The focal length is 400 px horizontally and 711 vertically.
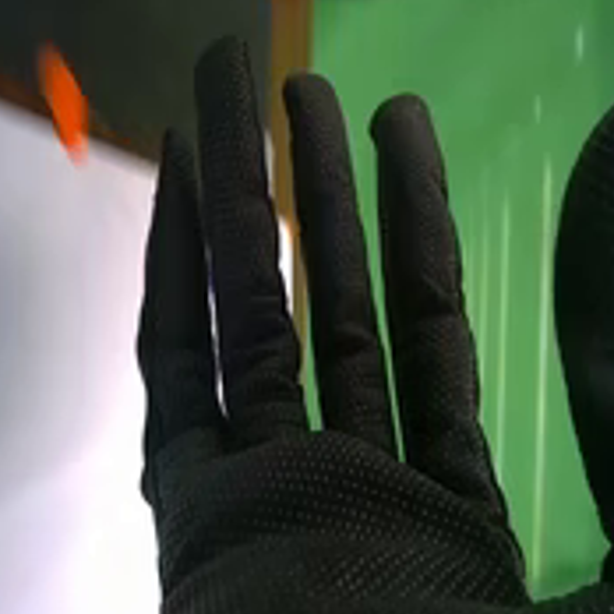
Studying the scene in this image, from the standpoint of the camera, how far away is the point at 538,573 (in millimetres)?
1213

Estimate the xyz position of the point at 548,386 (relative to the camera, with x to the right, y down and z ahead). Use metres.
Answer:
(0.741, 0.137, 1.211)

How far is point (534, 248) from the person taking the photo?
3.970 ft

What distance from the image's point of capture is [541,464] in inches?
47.84

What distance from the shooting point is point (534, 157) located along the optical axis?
1.193 metres

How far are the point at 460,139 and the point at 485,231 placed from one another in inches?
7.07

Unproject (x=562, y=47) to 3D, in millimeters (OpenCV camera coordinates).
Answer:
(747, -427, 1138)

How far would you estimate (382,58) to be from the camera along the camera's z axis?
4.004 ft

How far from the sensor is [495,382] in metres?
1.245

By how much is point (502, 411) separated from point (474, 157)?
1.494ft

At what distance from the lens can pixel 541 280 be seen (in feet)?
3.968

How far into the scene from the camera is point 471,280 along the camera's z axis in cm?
125.6

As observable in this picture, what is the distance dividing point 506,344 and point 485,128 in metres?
0.382

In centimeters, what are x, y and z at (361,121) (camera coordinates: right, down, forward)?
(17.6, -33.5, 127.2)

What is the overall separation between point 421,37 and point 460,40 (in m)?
0.114

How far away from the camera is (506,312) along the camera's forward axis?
1235 millimetres
